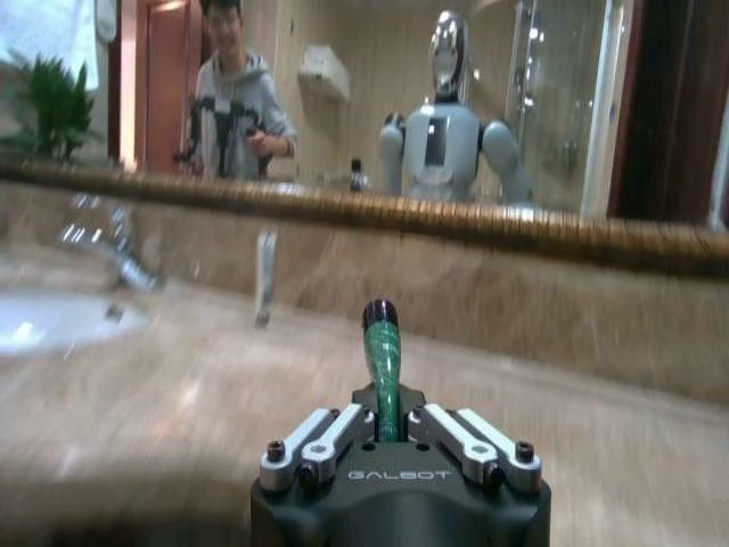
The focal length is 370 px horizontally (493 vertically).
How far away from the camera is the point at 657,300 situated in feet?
1.669

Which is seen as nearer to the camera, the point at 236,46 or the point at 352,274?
the point at 352,274

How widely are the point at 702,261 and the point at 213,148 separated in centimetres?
185.8

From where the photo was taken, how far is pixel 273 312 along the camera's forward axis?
0.696 m

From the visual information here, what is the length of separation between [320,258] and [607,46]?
2.064 meters

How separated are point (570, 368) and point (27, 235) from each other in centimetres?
133.1

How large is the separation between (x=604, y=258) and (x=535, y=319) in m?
0.113

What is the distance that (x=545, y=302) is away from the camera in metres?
0.559

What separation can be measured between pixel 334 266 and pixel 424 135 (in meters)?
0.869

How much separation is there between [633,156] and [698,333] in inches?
47.91

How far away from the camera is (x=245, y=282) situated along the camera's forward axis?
29.71 inches

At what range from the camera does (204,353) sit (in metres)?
0.481

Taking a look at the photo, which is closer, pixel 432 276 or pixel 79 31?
pixel 432 276

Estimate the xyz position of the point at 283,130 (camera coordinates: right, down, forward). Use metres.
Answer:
(-0.434, -0.576, 1.907)

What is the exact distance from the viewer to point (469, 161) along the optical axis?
1.383 metres

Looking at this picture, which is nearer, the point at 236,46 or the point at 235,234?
the point at 235,234

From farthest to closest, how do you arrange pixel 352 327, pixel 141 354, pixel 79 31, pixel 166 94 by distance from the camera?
pixel 166 94 → pixel 79 31 → pixel 352 327 → pixel 141 354

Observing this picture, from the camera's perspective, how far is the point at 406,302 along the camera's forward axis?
634mm

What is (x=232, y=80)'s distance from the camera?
183.6cm

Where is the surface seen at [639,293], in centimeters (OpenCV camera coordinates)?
(38.0, 1.4, 51.6)

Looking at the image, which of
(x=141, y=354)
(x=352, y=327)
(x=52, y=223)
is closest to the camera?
(x=141, y=354)

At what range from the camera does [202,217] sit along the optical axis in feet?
2.588

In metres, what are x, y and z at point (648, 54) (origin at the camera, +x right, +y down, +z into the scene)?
(1.090, -0.657, 1.433)
